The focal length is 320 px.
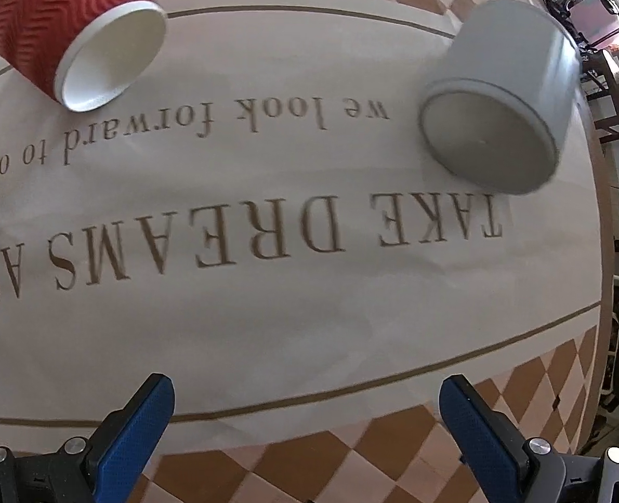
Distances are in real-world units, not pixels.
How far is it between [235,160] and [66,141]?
9.7 centimetres

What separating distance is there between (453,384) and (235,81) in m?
0.171

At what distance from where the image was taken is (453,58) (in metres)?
0.127

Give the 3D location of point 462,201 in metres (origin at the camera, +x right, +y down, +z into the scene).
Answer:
(0.094, -0.033, 0.180)

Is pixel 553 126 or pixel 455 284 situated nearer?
pixel 553 126

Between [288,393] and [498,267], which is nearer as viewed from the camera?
[288,393]

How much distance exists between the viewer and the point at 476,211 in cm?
18.3

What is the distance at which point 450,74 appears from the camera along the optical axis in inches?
4.84

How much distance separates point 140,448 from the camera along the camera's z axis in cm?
7.3

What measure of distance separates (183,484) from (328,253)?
156mm

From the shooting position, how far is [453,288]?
0.177 metres

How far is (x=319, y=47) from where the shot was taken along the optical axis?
16.1 centimetres

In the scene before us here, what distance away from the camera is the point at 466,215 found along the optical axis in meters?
0.181

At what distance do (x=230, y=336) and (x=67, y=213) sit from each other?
0.350 ft

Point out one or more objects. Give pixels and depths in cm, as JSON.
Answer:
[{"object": "tablecloth", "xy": [257, 307], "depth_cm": 15.1}, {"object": "grey cup", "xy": [501, 99], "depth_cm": 10.5}]

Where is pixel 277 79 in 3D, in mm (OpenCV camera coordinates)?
(-17, -93, 155)

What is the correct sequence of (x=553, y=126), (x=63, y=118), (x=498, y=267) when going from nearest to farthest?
(x=553, y=126), (x=63, y=118), (x=498, y=267)

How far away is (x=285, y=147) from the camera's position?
0.155m
